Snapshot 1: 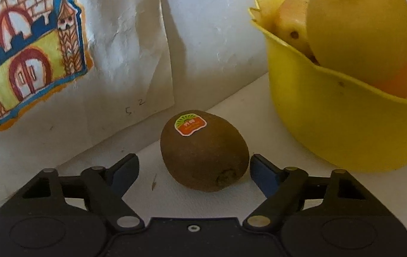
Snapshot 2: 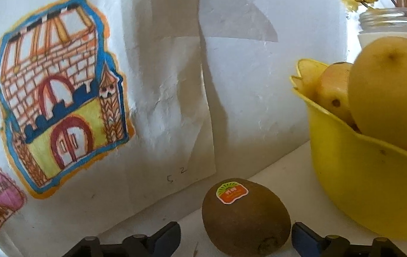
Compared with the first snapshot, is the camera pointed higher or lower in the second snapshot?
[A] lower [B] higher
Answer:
B
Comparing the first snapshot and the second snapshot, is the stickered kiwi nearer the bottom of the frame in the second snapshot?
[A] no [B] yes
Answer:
B
